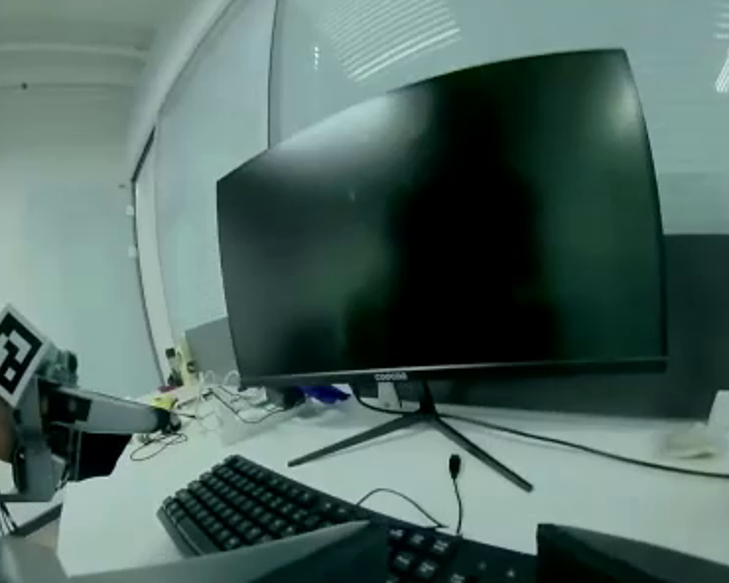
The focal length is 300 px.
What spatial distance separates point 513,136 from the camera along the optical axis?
0.275 m

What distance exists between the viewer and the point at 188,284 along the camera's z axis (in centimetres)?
136.6

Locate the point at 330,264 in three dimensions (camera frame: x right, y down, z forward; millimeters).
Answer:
(-43, -33, 391)

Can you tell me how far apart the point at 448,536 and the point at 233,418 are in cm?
46.9

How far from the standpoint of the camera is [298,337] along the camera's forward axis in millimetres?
424

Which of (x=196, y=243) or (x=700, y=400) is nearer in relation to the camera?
(x=700, y=400)

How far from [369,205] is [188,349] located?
4.303ft

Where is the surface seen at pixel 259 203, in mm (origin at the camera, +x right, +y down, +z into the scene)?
(-157, -132, 465)

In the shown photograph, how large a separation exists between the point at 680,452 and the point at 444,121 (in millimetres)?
445

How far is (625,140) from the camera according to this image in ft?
0.704

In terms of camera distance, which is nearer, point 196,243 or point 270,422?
point 270,422

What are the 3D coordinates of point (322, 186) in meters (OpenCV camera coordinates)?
(-0.056, -0.135, 0.400)

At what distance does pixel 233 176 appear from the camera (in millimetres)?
500

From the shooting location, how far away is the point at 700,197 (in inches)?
8.84

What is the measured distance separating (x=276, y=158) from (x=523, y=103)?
328 mm

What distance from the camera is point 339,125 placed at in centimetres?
38.8

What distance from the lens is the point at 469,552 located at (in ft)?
0.440

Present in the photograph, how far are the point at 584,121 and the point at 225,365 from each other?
3.798ft

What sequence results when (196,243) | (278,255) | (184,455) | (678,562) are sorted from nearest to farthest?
1. (678,562)
2. (278,255)
3. (184,455)
4. (196,243)

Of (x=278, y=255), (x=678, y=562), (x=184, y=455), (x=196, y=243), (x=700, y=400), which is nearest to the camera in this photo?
(x=678, y=562)

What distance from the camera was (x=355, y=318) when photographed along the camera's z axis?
0.370m

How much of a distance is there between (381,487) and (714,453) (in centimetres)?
37.7

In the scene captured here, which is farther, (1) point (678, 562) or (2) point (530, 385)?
(2) point (530, 385)
